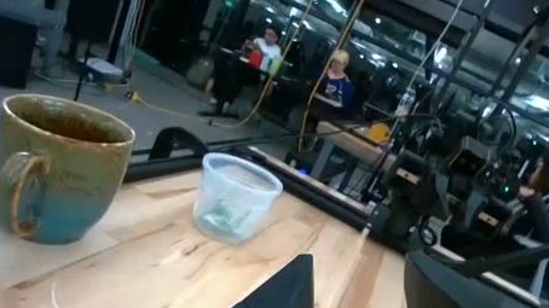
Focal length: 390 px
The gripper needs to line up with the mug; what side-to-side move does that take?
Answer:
8.5 inches to the left or so.
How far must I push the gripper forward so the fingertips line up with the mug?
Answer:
Approx. 7.9 inches.
